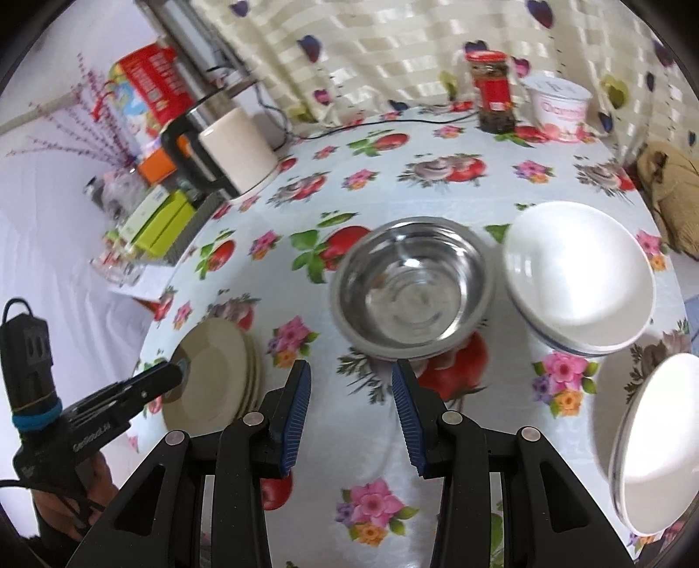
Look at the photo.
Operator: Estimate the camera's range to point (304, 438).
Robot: Point (304, 438) sits about 0.201 metres away.
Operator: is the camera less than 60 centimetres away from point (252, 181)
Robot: yes
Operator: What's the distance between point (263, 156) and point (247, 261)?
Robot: Around 0.254 metres.
